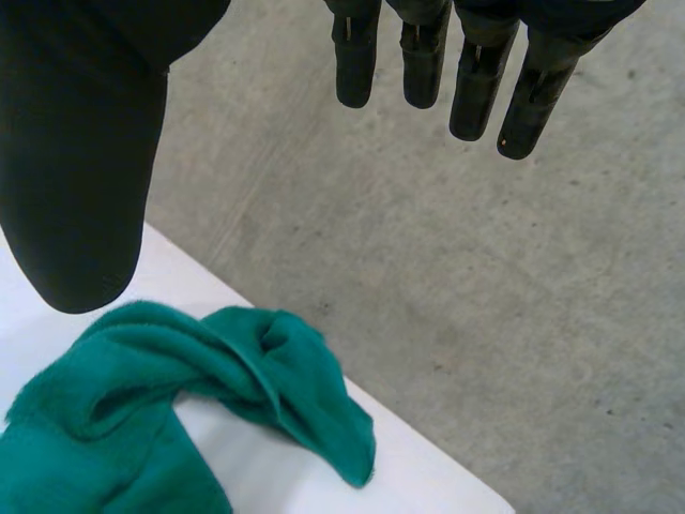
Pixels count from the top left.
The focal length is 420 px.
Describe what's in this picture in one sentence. A black robotic hand is held above a crumpled green cloth on a white surface, with a grey concrete floor below.
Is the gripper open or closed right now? Open, fingers extended
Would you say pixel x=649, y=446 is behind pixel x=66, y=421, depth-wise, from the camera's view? yes
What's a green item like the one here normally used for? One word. Cleaning
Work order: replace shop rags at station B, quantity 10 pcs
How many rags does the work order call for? 10 pcs
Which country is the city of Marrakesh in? Morocco
